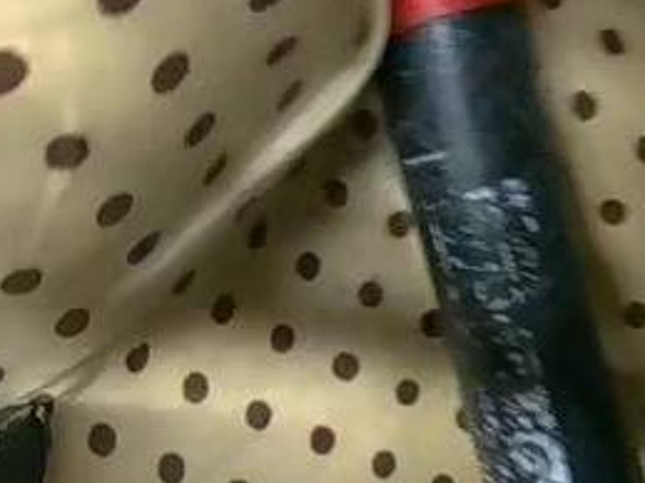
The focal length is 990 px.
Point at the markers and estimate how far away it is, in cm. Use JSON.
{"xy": [504, 402], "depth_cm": 10.3}
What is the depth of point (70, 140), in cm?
7.8
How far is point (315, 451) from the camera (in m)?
0.108
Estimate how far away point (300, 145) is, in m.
0.101
